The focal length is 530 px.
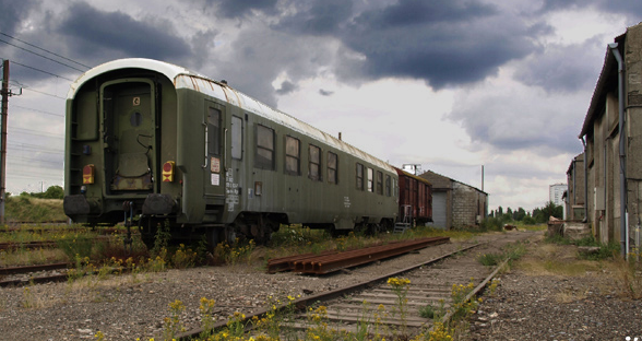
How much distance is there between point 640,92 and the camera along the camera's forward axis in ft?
34.3

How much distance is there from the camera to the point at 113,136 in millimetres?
9223

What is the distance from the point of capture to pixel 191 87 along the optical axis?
8556 millimetres

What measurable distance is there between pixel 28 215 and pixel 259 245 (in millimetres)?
26791

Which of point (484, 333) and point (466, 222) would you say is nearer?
point (484, 333)

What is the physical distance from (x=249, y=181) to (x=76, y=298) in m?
4.77

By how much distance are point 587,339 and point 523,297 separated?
7.42ft

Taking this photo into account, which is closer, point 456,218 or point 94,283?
point 94,283

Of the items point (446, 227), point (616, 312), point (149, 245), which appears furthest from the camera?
point (446, 227)

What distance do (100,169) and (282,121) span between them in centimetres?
415

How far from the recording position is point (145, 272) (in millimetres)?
7851

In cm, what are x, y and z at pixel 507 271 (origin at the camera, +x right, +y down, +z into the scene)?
(347, 188, 987)

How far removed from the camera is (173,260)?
892cm

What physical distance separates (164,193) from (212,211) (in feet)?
3.24

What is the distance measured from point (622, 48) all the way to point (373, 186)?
9.73 metres

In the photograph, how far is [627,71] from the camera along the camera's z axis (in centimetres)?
1063

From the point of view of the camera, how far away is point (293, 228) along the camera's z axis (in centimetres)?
1700

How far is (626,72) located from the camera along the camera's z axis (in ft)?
34.9

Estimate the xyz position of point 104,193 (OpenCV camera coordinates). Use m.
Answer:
(-3.75, 0.41, 9.04)

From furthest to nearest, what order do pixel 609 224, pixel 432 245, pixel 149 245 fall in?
pixel 432 245, pixel 609 224, pixel 149 245

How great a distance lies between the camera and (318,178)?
1355 cm

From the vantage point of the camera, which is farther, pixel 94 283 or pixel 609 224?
pixel 609 224

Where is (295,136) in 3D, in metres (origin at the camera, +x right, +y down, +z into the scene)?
(-0.60, -0.81, 12.32)
